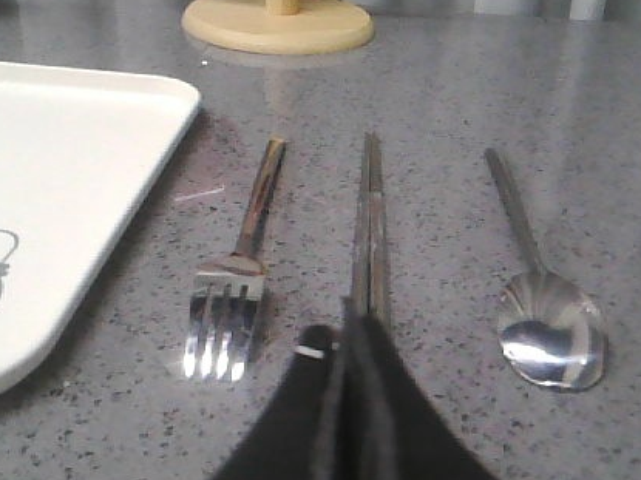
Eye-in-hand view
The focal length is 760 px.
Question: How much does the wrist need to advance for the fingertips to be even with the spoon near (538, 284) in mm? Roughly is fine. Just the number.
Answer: 160

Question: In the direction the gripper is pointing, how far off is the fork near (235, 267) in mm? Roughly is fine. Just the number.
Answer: 144

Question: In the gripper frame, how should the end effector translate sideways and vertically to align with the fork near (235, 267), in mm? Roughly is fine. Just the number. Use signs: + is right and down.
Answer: [-39, +56]

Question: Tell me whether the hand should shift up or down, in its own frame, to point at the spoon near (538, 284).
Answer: down

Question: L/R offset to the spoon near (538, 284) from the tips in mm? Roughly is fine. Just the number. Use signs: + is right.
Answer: +75

